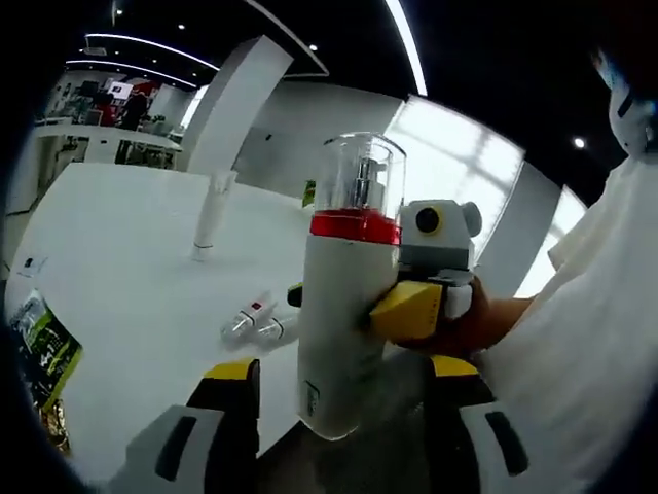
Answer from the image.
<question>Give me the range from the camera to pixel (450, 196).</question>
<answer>2.245 metres</answer>
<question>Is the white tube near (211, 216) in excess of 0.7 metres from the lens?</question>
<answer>nope</answer>
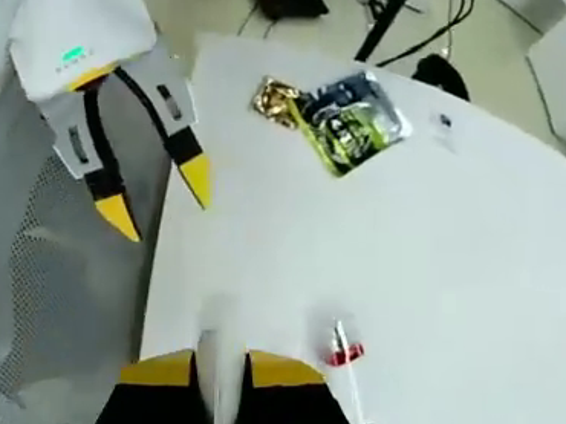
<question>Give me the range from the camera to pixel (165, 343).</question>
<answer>0.289 metres</answer>
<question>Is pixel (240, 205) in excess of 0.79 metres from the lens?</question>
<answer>nope</answer>
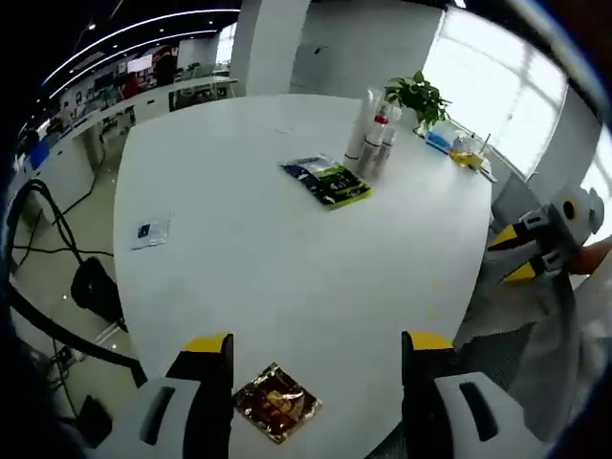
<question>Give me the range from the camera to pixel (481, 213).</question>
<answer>0.456 metres</answer>
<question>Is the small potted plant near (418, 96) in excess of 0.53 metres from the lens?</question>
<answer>yep</answer>
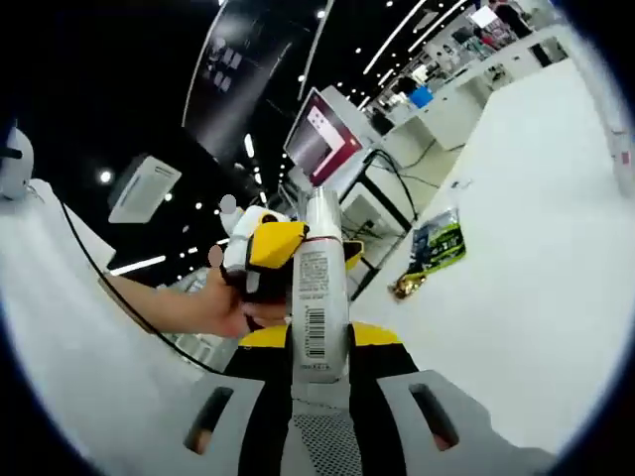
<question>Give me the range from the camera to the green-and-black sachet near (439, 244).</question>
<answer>0.320 metres</answer>
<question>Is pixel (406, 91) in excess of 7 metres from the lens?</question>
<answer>nope</answer>
